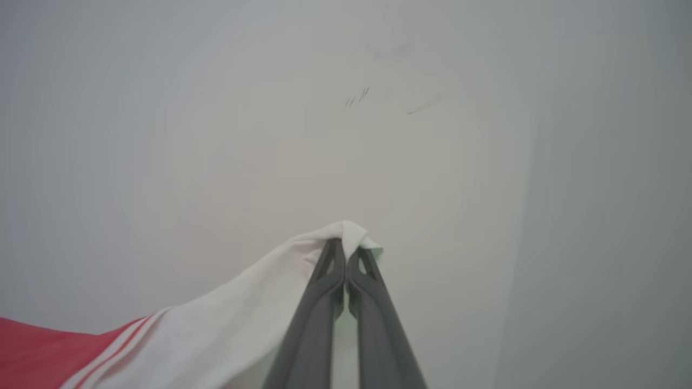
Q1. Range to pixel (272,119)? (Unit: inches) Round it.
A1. 16 in.

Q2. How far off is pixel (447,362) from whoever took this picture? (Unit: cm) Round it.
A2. 42 cm.

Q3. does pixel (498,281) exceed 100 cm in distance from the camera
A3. No.

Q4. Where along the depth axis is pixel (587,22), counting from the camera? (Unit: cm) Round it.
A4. 34 cm.

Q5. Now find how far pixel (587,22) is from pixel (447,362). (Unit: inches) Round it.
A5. 21 in.

